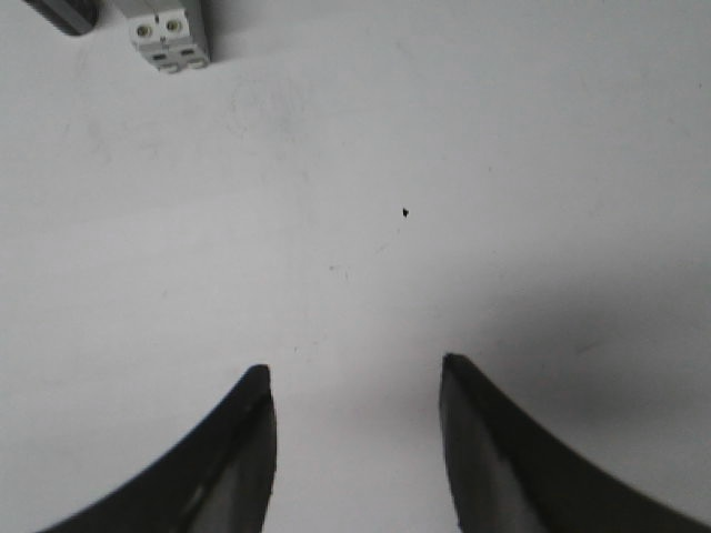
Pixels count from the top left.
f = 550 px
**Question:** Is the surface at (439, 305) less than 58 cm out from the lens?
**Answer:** Yes.

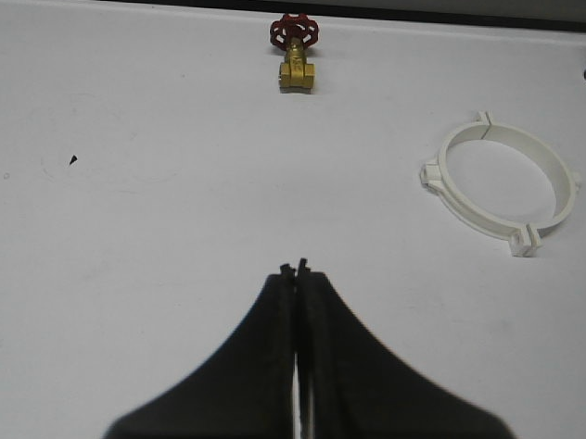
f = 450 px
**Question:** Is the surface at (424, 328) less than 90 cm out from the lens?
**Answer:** Yes.

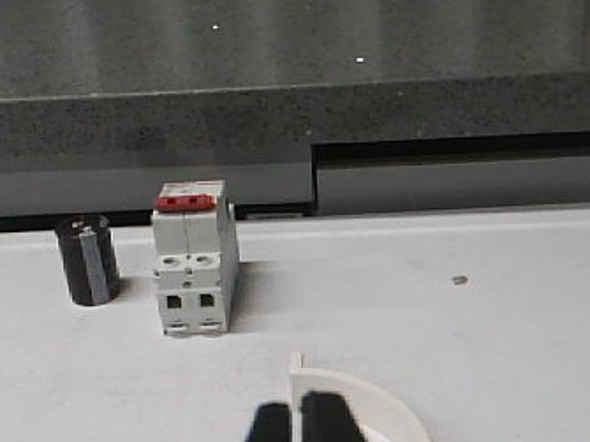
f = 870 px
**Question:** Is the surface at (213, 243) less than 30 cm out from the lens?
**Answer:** No.

